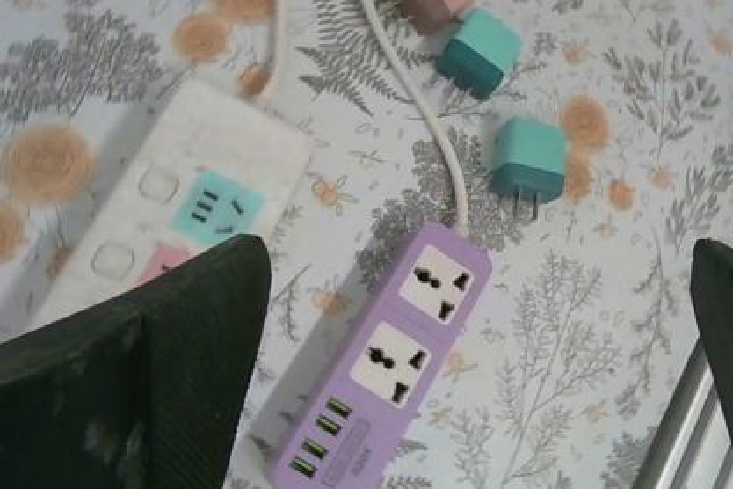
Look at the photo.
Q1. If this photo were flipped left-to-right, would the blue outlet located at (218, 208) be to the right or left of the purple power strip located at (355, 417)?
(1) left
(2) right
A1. 2

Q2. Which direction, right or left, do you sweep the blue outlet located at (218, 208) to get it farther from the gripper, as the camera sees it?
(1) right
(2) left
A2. 2

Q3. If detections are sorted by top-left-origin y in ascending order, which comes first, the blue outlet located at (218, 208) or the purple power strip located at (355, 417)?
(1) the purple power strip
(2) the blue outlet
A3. 2

